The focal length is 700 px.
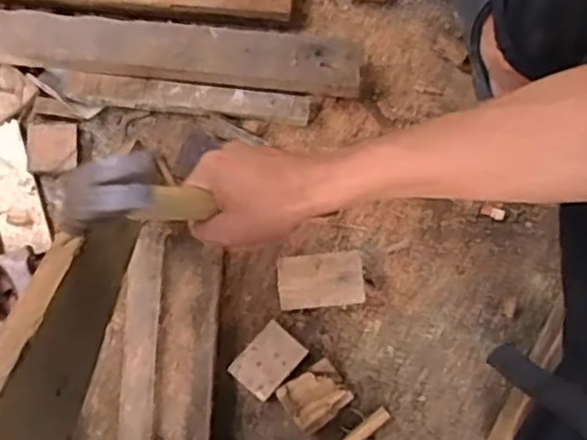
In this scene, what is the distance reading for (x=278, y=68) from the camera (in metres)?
0.85

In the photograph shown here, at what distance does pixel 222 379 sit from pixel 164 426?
87 mm

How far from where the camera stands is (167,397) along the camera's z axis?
31.19 inches

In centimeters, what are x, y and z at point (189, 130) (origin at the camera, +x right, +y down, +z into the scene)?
(-13.3, -11.5, 89.6)

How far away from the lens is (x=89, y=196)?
17.55 inches

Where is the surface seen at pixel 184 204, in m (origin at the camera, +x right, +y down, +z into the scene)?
(-0.079, -0.012, 0.513)

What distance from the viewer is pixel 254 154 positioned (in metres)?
0.51

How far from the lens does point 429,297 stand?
0.85 meters

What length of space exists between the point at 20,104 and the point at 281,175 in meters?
0.54

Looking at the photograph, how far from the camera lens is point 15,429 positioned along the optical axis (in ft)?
1.16

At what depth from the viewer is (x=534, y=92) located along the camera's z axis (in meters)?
0.42

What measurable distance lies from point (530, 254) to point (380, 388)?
0.24 m

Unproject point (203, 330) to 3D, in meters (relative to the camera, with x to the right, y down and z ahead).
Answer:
(-0.104, 0.127, 0.809)

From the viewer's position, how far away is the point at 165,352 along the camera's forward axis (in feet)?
2.63

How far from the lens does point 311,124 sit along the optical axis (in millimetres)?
893

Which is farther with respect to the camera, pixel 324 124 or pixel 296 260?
pixel 324 124

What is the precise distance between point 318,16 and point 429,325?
0.42 meters

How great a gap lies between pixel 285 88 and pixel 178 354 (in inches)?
13.65

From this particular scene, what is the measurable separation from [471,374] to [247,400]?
0.870ft

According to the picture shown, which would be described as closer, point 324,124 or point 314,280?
point 314,280

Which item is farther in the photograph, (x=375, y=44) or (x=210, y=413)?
(x=375, y=44)
